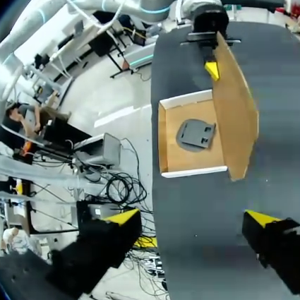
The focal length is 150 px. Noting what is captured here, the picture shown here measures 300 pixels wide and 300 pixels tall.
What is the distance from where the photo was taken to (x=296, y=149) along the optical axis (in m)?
0.226

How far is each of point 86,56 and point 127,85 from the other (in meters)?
2.513

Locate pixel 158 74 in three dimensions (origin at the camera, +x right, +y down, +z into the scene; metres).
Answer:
(0.016, -0.268, 0.481)

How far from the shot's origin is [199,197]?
1.018ft

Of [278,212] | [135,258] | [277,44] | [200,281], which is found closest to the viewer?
[278,212]

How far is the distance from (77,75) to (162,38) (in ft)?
10.048

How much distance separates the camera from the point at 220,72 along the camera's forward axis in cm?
22.4

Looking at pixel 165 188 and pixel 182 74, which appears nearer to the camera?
pixel 165 188

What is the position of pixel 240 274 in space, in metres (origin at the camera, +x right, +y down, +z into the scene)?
(0.187, 0.301, 0.208)

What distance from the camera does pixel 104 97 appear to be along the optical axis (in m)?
1.867

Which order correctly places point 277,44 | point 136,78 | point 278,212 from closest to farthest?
point 278,212, point 277,44, point 136,78

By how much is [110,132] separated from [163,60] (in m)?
1.191

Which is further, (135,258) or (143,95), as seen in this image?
(143,95)

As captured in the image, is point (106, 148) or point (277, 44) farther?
point (106, 148)

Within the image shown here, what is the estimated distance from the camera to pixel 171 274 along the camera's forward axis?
11.17 inches

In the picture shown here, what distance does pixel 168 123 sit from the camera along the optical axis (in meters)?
0.395

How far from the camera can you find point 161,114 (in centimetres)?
39.1

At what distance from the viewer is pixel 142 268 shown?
1.022 meters

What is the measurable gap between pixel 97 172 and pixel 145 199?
18.80 inches

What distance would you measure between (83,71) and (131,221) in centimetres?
345.0

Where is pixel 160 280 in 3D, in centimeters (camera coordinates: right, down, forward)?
(-0.6, 110.3, 90.4)

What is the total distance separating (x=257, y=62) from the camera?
334 millimetres

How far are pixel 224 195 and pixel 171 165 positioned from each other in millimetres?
144
